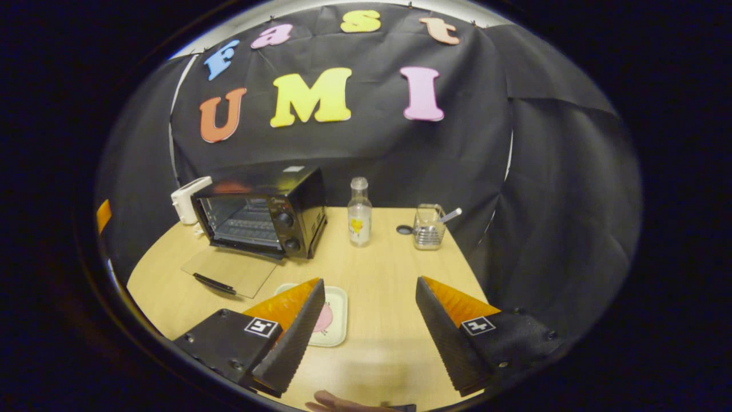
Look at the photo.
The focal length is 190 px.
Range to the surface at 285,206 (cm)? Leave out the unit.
35.1

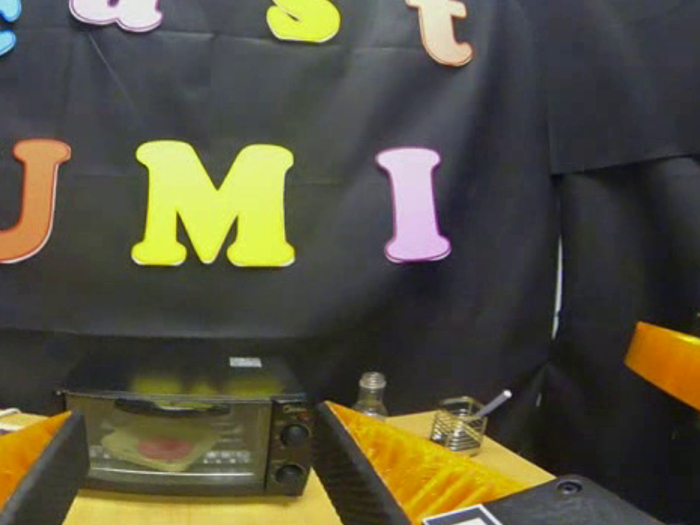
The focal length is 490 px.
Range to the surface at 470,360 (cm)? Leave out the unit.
122.6

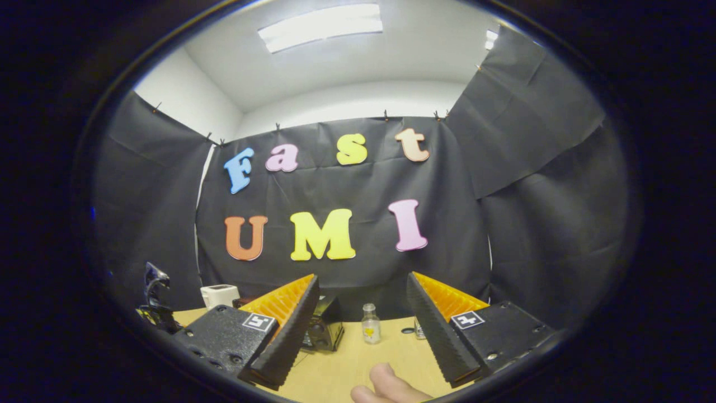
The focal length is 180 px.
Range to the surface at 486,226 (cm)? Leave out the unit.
86.3

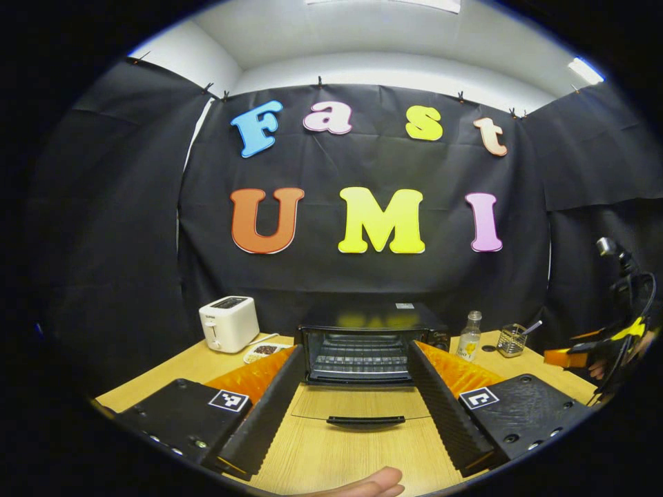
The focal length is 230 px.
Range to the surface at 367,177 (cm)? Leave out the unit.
89.2

